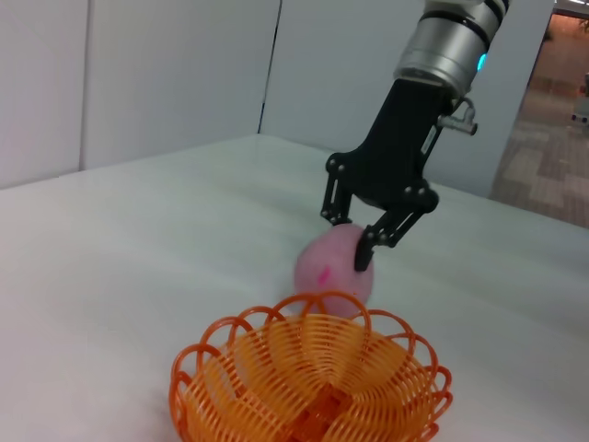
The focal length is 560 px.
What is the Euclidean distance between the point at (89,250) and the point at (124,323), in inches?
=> I'd say 4.1 in.
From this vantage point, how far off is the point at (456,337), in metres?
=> Its depth is about 0.415 m.
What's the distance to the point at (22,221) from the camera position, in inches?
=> Close to 18.0 in.
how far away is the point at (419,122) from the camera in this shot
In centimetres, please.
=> 37.1 cm from the camera.
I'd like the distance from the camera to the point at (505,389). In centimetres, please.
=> About 36.6 cm from the camera.
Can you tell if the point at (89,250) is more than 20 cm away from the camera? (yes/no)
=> yes
